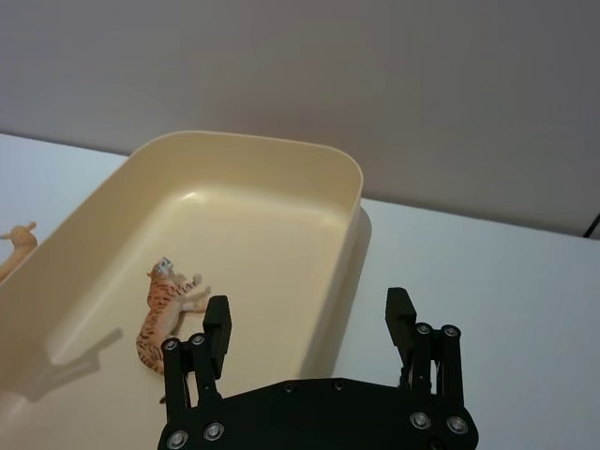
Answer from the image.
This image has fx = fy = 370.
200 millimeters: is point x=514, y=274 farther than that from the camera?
Yep.
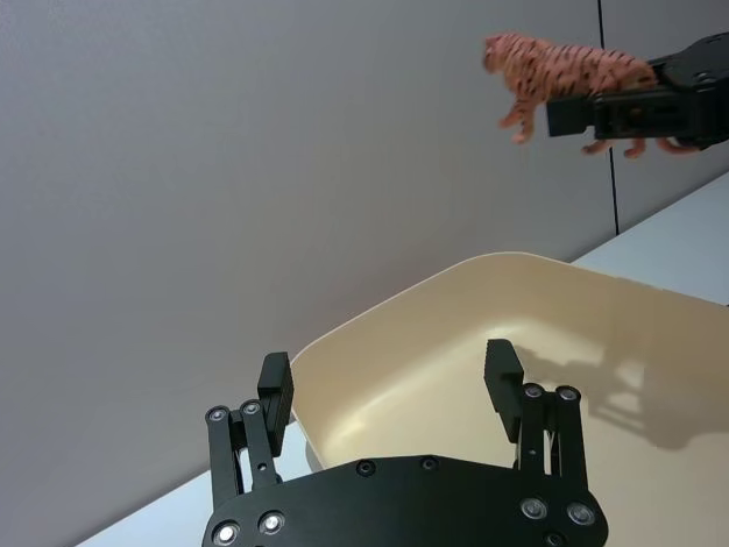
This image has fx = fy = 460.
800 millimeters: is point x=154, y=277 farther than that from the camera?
Nope.
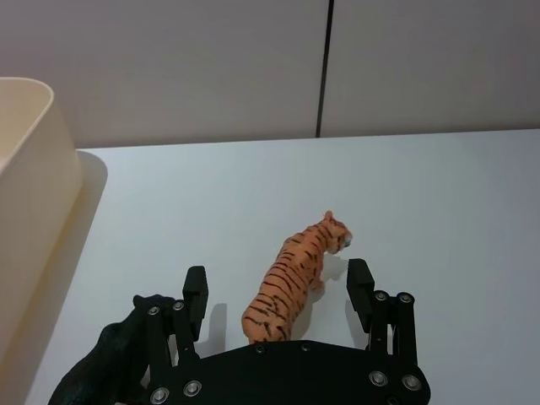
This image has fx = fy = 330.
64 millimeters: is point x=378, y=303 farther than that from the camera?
Yep.
